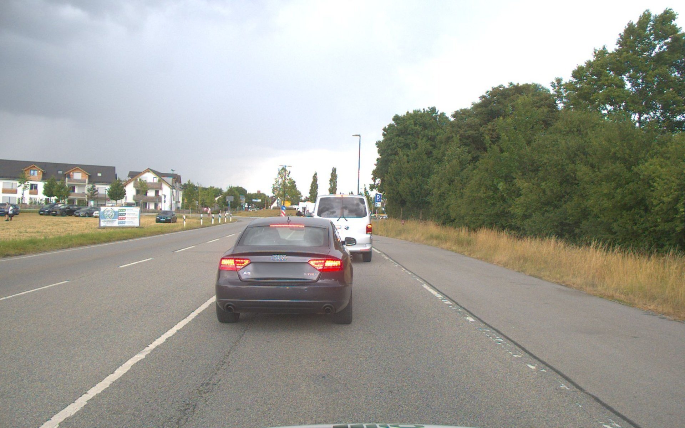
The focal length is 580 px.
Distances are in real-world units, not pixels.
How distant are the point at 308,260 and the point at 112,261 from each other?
11919mm

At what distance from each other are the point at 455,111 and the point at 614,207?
3260 cm

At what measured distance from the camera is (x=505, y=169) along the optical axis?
1198 inches

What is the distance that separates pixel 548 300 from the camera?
35.6ft

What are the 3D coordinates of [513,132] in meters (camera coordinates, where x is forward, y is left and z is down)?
(30.33, -8.74, -3.93)

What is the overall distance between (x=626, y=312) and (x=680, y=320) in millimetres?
815

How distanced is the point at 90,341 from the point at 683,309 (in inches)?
385

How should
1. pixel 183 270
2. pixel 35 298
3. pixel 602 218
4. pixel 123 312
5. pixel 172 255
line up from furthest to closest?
pixel 602 218
pixel 172 255
pixel 183 270
pixel 35 298
pixel 123 312

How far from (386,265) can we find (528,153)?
51.9 ft

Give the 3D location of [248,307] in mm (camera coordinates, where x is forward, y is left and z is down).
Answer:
(6936, 1194, 1113)

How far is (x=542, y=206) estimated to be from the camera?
27.4 meters

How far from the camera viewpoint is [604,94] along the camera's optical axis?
31.5 m

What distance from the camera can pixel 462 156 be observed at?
44083mm

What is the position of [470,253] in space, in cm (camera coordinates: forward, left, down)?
(2449, -521, 173)

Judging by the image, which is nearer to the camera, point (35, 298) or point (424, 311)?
point (424, 311)

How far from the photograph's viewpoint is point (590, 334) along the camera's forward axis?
7642mm

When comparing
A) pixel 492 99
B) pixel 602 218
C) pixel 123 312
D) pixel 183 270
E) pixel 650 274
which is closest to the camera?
pixel 123 312

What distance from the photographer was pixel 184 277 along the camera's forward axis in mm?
12927

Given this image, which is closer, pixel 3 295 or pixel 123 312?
pixel 123 312

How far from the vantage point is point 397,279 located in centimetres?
1312

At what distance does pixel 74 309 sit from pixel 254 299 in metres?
3.57

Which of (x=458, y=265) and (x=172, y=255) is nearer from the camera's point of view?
(x=458, y=265)

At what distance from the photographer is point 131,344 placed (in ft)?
21.5
